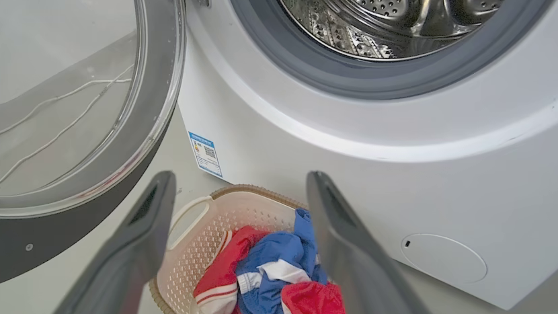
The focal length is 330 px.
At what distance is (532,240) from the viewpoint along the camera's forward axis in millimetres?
426

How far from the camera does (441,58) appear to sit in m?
0.364

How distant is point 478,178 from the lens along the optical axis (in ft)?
1.334

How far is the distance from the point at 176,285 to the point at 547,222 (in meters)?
0.489

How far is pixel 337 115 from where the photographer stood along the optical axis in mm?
473

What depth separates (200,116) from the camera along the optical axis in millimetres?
615

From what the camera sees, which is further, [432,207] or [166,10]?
[432,207]

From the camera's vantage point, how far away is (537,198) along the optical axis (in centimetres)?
38.7

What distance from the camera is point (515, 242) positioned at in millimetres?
441

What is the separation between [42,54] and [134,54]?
0.345ft

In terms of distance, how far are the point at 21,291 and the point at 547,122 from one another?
851mm

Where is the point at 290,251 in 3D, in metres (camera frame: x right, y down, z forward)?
(0.015, 0.134, 0.477)

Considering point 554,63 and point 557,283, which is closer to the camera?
point 554,63

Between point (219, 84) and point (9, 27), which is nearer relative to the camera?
point (9, 27)

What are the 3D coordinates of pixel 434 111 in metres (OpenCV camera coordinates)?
(0.176, -0.052, 0.403)

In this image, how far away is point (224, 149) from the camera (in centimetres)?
64.3

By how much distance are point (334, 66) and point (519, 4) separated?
0.197 metres
